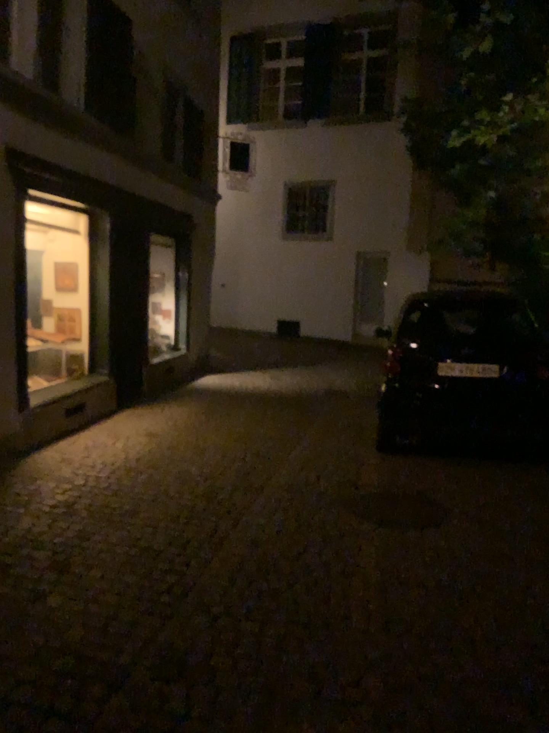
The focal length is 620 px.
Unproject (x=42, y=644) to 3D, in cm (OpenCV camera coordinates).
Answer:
(-98, 121, 261)

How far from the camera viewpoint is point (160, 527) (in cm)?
390

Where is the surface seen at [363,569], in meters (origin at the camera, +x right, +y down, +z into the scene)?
(0.50, 1.17, 3.40)

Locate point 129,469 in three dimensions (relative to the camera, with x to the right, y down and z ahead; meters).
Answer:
(-1.16, 0.89, 4.93)

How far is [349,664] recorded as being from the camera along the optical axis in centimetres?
255

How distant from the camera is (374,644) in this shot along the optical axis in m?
2.69

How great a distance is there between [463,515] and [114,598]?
2407 millimetres

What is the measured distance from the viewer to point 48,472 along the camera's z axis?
4727 mm

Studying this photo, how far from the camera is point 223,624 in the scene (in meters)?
2.83

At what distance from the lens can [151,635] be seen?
272 centimetres

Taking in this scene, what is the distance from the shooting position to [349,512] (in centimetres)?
428

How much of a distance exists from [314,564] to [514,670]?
123cm

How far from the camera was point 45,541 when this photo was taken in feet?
11.6

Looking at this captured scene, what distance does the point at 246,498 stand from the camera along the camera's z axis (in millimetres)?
4512

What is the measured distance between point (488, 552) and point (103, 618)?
220 cm
